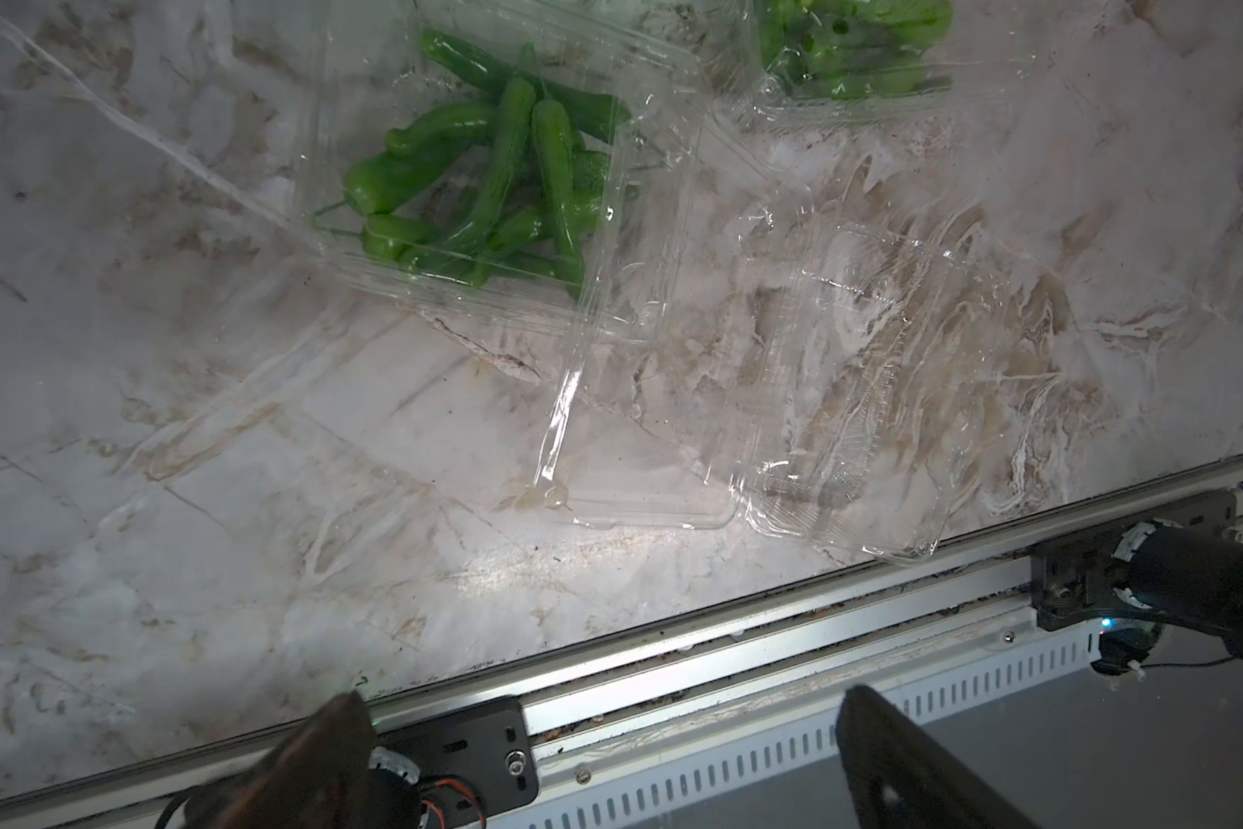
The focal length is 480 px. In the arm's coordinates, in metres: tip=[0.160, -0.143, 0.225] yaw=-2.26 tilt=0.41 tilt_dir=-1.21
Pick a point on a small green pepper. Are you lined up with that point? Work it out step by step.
Small green pepper: pixel (465, 121)
Where the gripper would land: (536, 483)
Gap right in the image ≈ -0.034 m
Gap up in the image ≈ 0.182 m
Image right, in the arm's axes = (cos(yaw), sin(yaw)) = (cos(-2.26), sin(-2.26)) = (-0.636, -0.772)
Image up, in the arm's axes = (-sin(yaw), cos(yaw)) = (0.772, -0.636)
Move = gap right × image right + gap up × image up = -0.034 × (-0.636, -0.772) + 0.182 × (0.772, -0.636) = (0.162, -0.090) m
Goal = tip + move = (0.160, -0.143) + (0.162, -0.090) = (0.322, -0.233) m
Distance to move = √(0.162² + (-0.090)²) = 0.185 m
Lined up (within 0.02 m)? 0.185 ≥ 0.02, so no
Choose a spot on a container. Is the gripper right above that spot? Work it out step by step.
Container: pixel (374, 80)
Where the gripper would land: (536, 483)
Gap right in the image ≈ -0.083 m
Gap up in the image ≈ 0.213 m
Image right, in the arm's axes = (cos(yaw), sin(yaw)) = (cos(-2.26), sin(-2.26)) = (-0.636, -0.772)
Image up, in the arm's axes = (-sin(yaw), cos(yaw)) = (0.772, -0.636)
Move = gap right × image right + gap up × image up = -0.083 × (-0.636, -0.772) + 0.213 × (0.772, -0.636) = (0.217, -0.071) m
Goal = tip + move = (0.160, -0.143) + (0.217, -0.071) = (0.377, -0.214) m
Distance to move = √(0.217² + (-0.071)²) = 0.228 m
Lined up (within 0.02 m)? 0.228 ≥ 0.02, so no
